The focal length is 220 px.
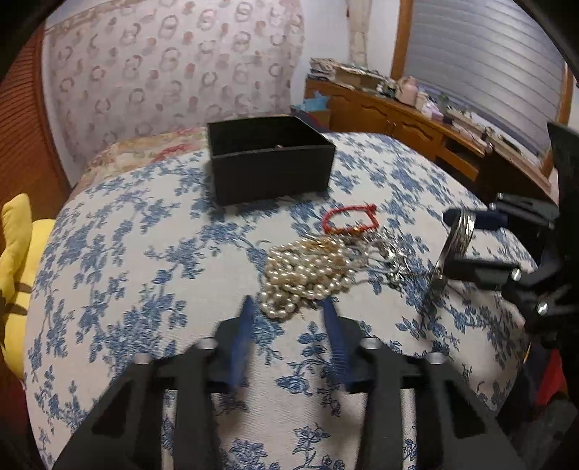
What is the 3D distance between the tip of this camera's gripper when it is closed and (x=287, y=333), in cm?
2.4

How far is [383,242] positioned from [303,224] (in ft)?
0.26

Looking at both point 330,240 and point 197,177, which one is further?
point 197,177

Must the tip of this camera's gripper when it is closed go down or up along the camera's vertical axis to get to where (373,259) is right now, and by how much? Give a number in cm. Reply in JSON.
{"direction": "up", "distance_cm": 2.3}

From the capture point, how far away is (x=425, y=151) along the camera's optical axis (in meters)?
1.11

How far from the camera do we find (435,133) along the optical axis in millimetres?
1002

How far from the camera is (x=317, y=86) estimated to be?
5.649ft

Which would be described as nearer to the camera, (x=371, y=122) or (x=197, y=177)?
(x=197, y=177)

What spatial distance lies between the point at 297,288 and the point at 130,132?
2120 mm

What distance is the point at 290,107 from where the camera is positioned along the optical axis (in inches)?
76.56

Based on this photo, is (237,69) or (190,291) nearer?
(190,291)

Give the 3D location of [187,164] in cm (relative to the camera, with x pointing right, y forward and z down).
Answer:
(-14.8, 28.6, -12.0)

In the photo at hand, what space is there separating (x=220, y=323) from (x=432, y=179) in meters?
0.39

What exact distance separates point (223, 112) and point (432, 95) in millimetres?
1851

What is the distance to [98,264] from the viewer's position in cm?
15.8

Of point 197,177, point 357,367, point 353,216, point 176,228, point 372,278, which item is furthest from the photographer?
point 197,177

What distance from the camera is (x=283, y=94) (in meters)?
1.82

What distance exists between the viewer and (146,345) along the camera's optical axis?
119 mm

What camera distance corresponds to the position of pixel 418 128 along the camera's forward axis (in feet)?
3.59

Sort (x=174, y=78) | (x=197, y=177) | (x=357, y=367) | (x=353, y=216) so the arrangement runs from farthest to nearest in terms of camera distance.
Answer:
(x=174, y=78)
(x=197, y=177)
(x=353, y=216)
(x=357, y=367)

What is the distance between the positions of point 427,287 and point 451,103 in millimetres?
1871

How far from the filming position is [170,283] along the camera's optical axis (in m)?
0.15

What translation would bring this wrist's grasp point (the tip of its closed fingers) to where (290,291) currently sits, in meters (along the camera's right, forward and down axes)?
(0.001, 0.020, -0.004)

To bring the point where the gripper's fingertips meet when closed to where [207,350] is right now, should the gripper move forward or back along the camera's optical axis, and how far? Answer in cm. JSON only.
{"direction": "back", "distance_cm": 5.8}

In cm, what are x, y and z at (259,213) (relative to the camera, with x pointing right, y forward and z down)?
(-2.9, 21.7, -3.2)

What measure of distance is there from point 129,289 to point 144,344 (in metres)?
0.05

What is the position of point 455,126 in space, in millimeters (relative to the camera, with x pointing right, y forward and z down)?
(1216, 1112, -876)
